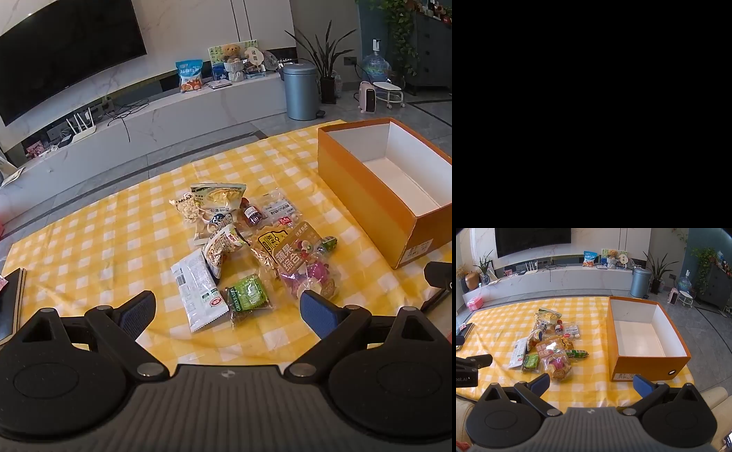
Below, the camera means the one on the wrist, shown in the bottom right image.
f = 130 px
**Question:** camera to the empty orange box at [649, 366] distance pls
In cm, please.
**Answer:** 29.3 centimeters

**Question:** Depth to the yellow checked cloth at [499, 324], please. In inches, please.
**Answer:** 20.6 inches

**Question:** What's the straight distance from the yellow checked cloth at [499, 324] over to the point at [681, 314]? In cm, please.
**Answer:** 195.7 centimeters

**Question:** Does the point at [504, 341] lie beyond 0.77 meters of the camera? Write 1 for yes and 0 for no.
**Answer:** 0

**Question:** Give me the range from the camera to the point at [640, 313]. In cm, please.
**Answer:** 51.3 centimeters

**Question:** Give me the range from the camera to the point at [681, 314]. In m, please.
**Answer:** 1.438 meters

